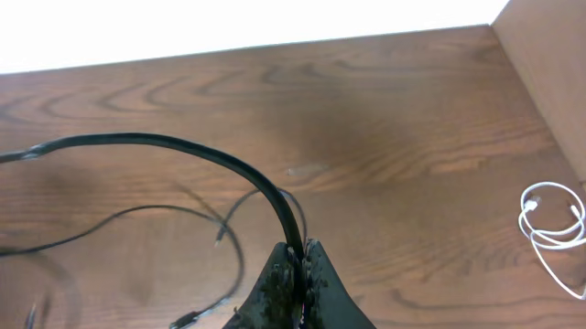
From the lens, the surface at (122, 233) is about 50 centimetres away.
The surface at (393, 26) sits 67 centimetres from the camera.
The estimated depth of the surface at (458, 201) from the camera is 54 centimetres.
